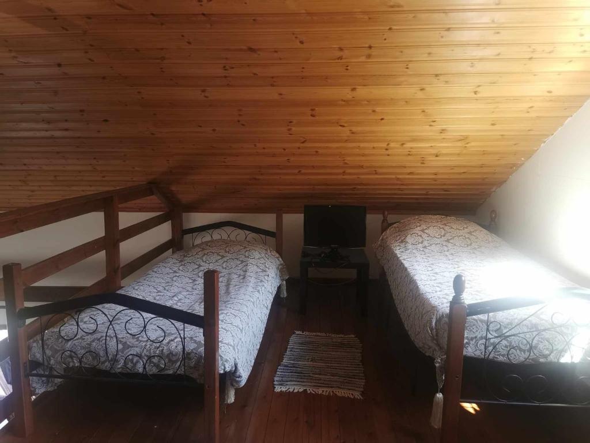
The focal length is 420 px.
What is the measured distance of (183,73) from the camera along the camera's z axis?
9.03 ft

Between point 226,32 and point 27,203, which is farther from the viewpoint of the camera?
point 27,203

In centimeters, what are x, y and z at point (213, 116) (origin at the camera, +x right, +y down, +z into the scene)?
(-61, -78, 318)

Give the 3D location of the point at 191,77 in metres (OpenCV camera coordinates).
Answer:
(-0.68, -0.95, 2.78)

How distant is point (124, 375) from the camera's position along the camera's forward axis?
2.27 m

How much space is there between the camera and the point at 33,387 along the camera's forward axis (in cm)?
225

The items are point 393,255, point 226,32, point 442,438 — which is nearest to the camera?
point 442,438

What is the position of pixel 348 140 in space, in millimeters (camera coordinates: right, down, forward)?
(434, -659, 3447)

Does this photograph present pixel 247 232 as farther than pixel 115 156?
Yes

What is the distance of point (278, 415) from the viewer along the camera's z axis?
241cm

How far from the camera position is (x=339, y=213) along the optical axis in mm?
4176

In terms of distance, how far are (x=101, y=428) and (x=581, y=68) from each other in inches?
139

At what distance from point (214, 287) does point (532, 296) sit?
1449mm

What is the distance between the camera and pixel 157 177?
411 cm

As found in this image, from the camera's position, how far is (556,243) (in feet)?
10.8

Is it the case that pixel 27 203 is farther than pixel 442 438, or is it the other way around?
pixel 27 203

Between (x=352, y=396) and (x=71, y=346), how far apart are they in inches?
64.4

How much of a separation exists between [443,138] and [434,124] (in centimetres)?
24

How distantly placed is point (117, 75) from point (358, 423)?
2.61 meters

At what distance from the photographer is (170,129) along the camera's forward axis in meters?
3.33

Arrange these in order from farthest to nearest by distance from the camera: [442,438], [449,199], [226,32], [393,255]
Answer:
[449,199] → [393,255] → [226,32] → [442,438]

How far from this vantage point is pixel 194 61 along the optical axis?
2.64 metres

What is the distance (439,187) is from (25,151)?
3833mm
